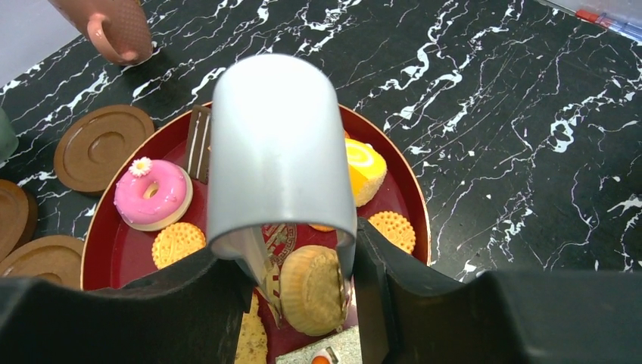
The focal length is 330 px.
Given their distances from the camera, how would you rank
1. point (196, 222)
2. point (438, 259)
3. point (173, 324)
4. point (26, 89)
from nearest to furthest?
point (173, 324) < point (438, 259) < point (196, 222) < point (26, 89)

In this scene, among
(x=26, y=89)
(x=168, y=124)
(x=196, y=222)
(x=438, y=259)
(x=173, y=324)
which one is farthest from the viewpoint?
(x=26, y=89)

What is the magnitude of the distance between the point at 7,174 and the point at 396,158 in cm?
41.6

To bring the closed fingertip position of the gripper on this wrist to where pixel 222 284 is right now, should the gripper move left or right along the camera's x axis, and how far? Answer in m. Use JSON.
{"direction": "left", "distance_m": 0.020}

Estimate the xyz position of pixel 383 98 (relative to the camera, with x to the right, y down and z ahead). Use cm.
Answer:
(7.0, -9.7, 37.0)

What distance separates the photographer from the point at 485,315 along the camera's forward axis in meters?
0.037

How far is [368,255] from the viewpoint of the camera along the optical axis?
9.8 cm

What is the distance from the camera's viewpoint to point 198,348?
0.074 metres

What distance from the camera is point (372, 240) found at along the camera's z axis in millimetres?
109

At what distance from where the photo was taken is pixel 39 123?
0.383 m

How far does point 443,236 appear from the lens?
299 millimetres

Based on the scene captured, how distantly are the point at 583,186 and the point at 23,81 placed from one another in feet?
2.139

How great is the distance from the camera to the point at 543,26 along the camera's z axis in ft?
1.326

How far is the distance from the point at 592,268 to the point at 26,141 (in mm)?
592

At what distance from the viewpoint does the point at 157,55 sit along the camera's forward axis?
41.9 centimetres

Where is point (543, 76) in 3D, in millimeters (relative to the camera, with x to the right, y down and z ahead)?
(254, -125, 371)

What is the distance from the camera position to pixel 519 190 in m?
0.314

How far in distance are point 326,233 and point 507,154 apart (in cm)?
20.1

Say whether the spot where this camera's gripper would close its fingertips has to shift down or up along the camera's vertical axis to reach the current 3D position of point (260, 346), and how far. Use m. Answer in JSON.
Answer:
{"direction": "down", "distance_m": 0.106}

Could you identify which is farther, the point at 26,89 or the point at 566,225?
the point at 26,89

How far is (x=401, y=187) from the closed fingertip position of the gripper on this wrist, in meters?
0.182

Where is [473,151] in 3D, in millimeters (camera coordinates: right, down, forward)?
(156, -35, 335)

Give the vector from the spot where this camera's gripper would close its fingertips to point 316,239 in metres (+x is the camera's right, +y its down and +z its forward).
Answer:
(0.003, 0.031, 0.150)

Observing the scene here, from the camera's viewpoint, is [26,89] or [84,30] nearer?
[84,30]

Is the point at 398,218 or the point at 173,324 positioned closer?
the point at 173,324

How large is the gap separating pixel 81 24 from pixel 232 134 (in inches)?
14.68

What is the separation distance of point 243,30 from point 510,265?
1.342ft
